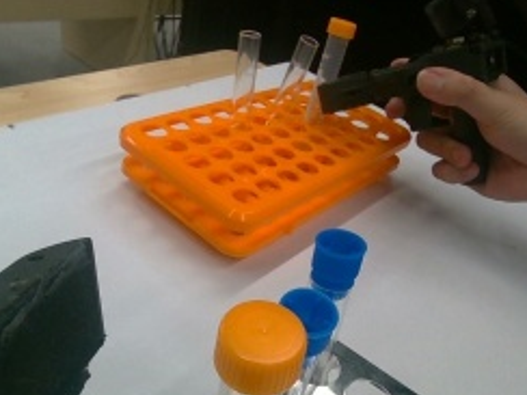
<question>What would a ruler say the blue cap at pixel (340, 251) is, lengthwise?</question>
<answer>approx. 21 mm</answer>
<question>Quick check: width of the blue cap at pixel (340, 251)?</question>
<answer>approx. 14 mm</answer>
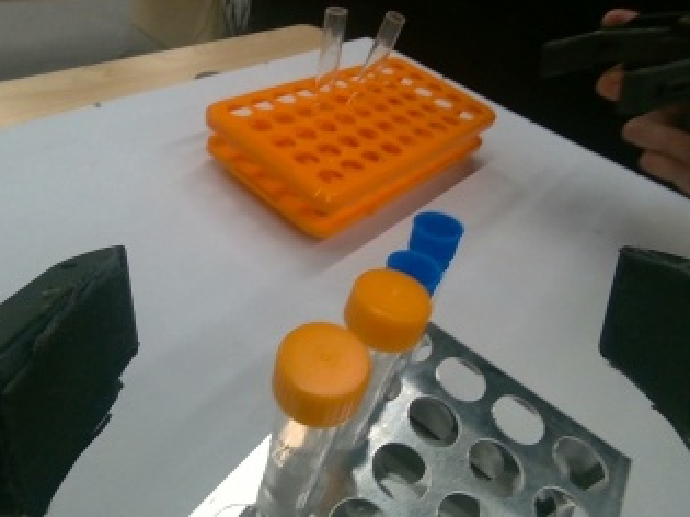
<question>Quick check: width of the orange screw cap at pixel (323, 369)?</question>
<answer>approx. 19 mm</answer>
